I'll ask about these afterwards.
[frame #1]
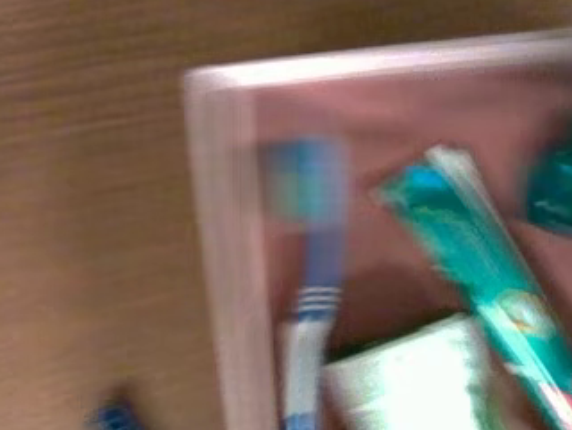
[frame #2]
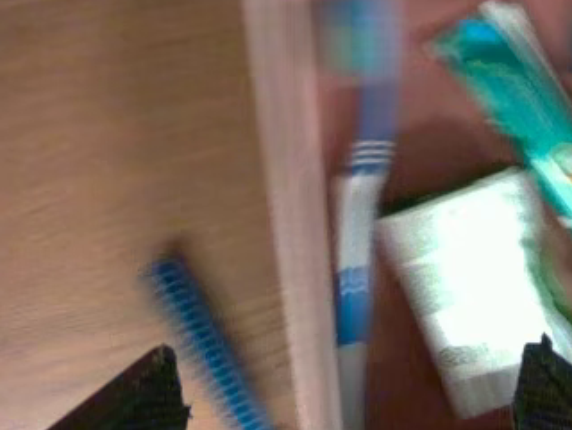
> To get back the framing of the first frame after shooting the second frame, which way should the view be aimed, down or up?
up
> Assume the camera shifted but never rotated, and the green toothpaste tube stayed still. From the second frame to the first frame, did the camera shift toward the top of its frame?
yes
